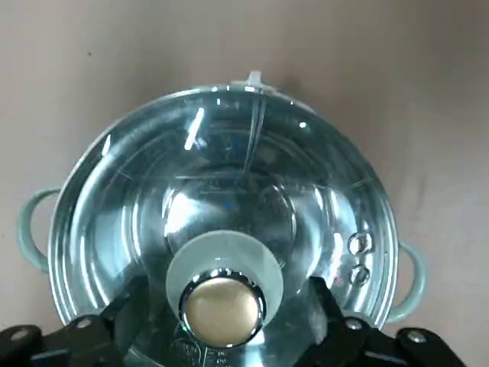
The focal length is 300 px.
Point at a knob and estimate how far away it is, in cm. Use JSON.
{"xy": [221, 302], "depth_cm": 13.2}
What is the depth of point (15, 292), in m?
0.349
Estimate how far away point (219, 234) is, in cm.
15.7
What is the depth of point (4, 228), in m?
0.338
